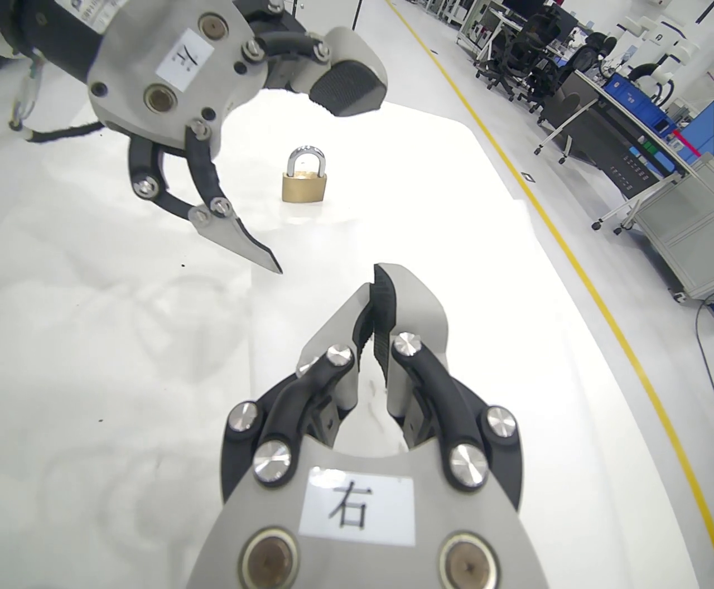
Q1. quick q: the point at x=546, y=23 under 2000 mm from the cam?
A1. no

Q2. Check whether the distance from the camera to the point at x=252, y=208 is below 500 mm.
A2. yes

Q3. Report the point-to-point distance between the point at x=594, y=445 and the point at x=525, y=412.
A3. 80 mm

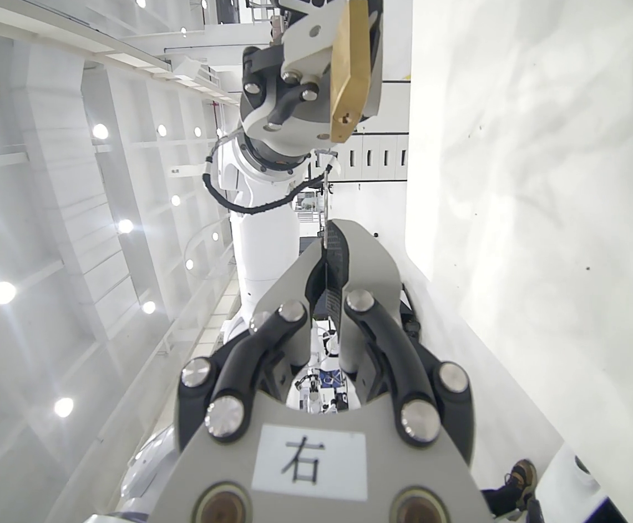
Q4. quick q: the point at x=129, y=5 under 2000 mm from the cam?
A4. no

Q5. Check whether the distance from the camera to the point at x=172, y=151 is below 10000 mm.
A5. yes

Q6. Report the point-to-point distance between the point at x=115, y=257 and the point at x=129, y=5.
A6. 3961 mm

